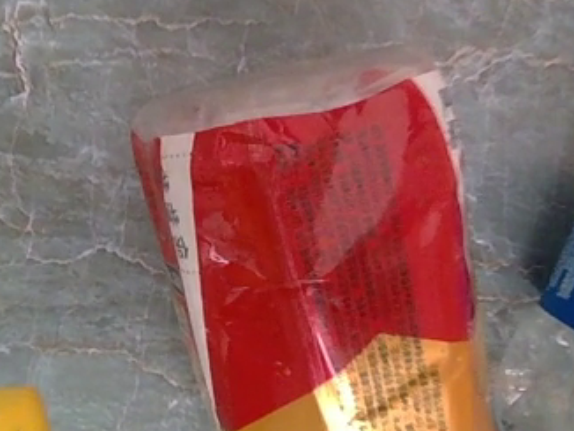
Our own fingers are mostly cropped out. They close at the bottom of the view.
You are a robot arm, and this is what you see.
the orange-red labelled bottle ahead of fingertips along the approach axis:
2 cm
